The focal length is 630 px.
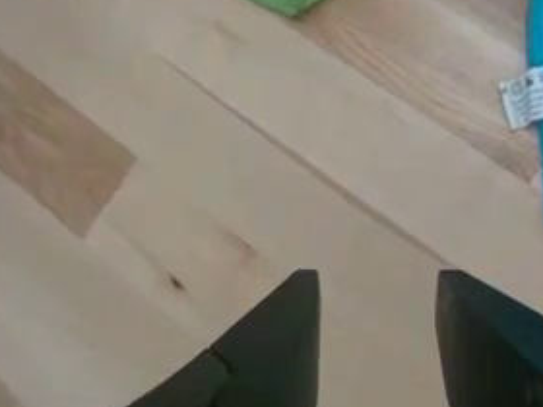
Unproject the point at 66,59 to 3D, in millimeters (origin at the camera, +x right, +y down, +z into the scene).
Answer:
(-97, -69, 307)

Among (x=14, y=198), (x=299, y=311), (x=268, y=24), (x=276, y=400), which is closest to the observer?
(x=276, y=400)

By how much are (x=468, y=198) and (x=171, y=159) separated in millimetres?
130

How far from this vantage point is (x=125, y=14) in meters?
0.300

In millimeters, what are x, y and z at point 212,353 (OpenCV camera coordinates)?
(-7, 17, 75)

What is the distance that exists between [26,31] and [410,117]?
7.55 inches

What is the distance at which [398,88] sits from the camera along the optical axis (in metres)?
0.261

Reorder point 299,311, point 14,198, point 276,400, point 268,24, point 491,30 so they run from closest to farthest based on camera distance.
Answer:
point 276,400, point 299,311, point 491,30, point 268,24, point 14,198

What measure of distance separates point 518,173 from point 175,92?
0.504 feet

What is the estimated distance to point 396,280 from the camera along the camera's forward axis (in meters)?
0.255

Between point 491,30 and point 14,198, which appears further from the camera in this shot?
point 14,198

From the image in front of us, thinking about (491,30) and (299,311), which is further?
(491,30)

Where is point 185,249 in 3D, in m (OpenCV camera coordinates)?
(-0.037, 0.020, 0.282)

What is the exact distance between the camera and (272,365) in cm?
7.1

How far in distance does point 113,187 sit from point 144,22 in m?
0.078

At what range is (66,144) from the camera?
30.2 centimetres

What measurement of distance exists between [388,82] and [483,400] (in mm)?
198

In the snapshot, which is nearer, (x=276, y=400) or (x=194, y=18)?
(x=276, y=400)

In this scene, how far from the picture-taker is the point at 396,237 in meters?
0.256

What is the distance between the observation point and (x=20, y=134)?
31.0 centimetres

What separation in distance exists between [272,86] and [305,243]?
0.070 m

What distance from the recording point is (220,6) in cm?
28.7

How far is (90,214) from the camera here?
0.296 m
